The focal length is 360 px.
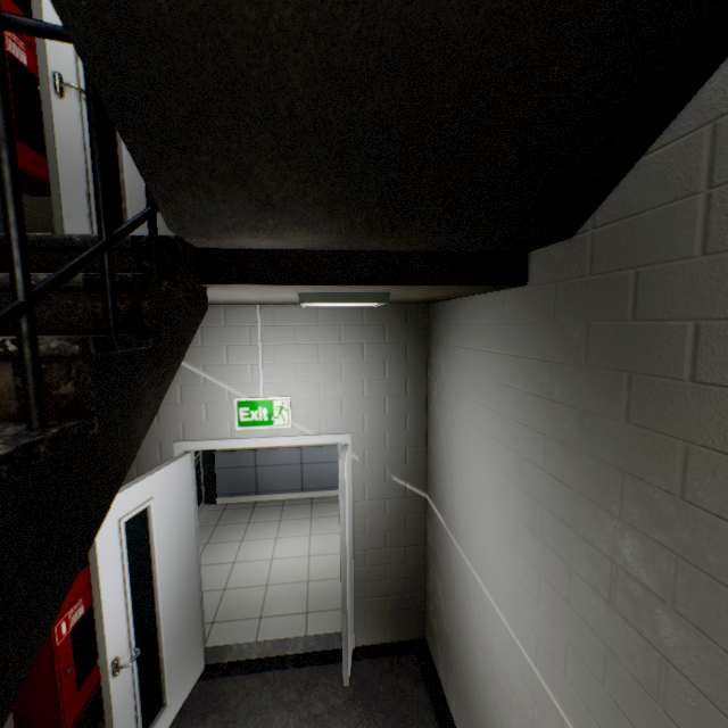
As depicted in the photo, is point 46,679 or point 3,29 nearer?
point 3,29

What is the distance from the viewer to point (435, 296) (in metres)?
2.40

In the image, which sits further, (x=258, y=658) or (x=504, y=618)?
(x=258, y=658)

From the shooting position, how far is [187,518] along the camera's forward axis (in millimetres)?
3117

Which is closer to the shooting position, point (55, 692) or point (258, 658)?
point (55, 692)

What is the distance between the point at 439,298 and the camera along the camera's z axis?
2.63 meters

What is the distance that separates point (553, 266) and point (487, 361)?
29.5 inches

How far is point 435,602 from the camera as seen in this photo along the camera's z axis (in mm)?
3350

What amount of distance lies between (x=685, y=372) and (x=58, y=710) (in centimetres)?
388

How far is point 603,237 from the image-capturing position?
1280 mm

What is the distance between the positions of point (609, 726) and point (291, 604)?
11.9 ft

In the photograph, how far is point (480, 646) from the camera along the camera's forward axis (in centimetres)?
238

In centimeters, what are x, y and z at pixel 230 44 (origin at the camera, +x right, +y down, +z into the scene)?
(-29, -69, 79)

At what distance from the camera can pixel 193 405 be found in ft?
10.4

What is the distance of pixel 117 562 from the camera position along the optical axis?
239cm

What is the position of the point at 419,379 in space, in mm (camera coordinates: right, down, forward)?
(514, 143, 3395)

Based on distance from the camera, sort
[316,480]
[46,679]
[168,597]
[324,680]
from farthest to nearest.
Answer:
1. [316,480]
2. [324,680]
3. [168,597]
4. [46,679]

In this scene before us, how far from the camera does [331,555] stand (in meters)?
5.03

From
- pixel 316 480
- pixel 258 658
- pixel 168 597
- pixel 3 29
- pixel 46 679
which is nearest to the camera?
pixel 3 29

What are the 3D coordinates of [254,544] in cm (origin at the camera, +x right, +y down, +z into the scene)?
(-160, 263, 530)

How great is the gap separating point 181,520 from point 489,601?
2439 mm

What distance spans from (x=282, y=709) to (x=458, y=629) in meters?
1.66

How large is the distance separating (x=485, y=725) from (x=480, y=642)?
507 mm
